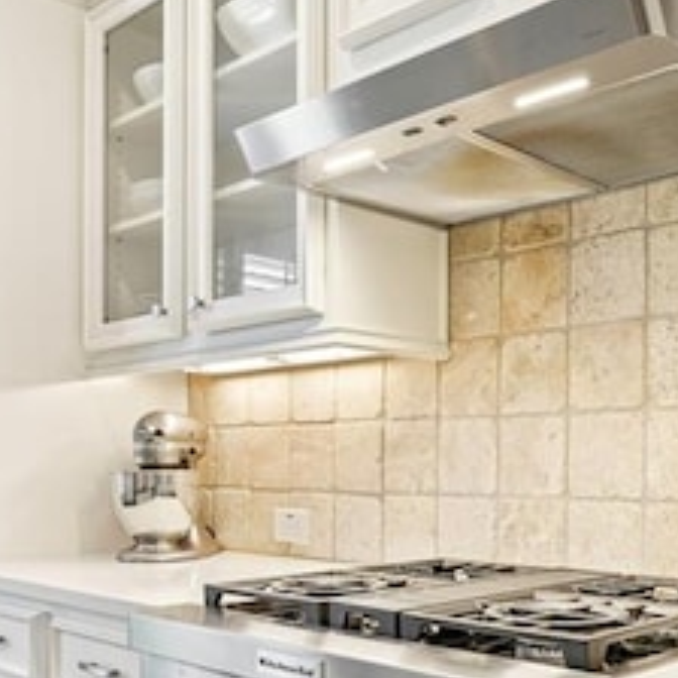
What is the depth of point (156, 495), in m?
2.324
